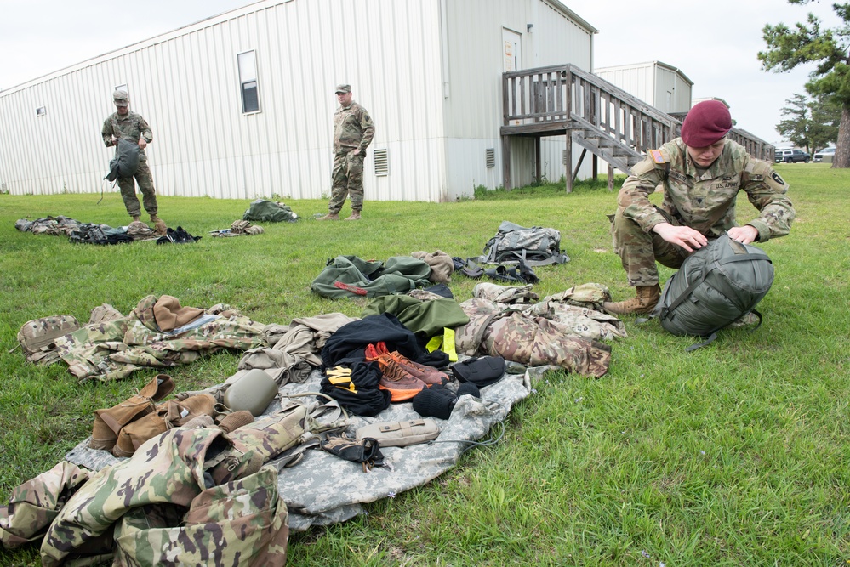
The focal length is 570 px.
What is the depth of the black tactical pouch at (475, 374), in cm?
292.4
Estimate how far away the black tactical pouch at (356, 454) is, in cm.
222.5
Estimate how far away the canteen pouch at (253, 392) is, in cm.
262.1
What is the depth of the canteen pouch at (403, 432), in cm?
236.5
